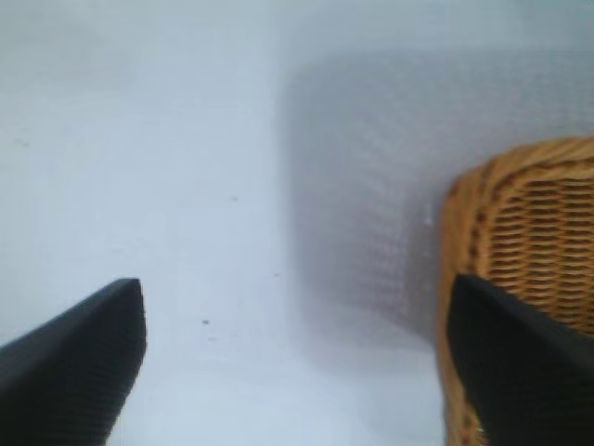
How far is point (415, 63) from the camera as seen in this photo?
0.259 metres

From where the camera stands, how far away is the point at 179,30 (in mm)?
241

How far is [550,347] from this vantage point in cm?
8.3

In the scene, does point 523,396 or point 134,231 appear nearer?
point 523,396

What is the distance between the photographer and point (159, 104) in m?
0.250

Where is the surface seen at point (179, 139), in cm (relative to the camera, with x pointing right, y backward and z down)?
(-6.6, -25.6, -3.8)

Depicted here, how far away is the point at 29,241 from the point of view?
26.3 cm

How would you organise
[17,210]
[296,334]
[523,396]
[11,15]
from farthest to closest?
1. [296,334]
2. [17,210]
3. [11,15]
4. [523,396]

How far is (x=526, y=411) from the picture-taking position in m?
0.089

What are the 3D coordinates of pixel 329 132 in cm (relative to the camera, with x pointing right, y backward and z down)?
(1.5, -26.4, -4.3)

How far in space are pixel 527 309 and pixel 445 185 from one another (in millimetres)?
187

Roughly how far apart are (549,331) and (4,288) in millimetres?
278

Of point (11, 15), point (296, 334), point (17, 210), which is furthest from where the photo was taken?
point (296, 334)

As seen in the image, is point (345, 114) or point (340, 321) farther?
point (340, 321)

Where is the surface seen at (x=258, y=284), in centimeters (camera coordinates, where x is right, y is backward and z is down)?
(-2.6, -28.6, 4.4)

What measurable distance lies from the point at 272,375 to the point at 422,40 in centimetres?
21.7

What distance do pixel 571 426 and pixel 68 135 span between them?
0.818 ft

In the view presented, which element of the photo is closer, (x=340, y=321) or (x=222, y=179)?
(x=222, y=179)

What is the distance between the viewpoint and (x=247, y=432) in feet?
1.034

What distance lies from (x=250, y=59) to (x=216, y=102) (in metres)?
0.028

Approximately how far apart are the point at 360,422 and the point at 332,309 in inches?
3.43

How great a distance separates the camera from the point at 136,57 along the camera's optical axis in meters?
0.242

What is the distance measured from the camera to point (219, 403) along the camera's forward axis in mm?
306
